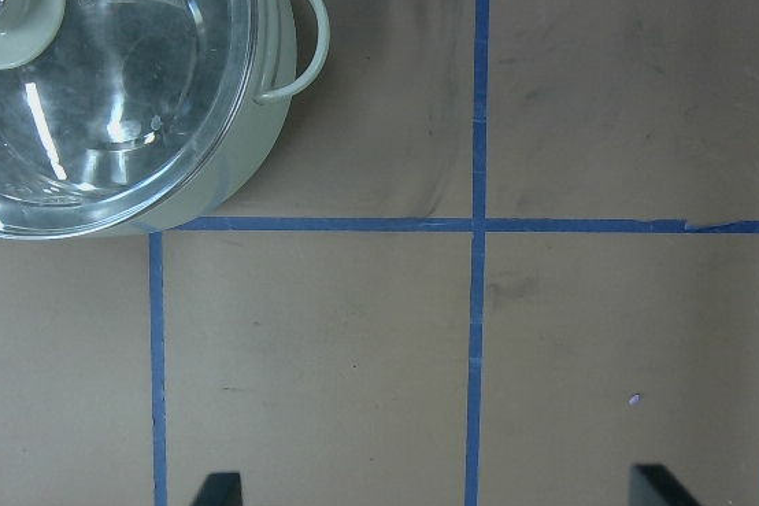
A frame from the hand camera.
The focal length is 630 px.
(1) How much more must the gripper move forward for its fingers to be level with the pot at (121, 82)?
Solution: 199 mm
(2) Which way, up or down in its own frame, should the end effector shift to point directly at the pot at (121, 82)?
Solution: up
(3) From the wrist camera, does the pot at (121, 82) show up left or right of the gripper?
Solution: left
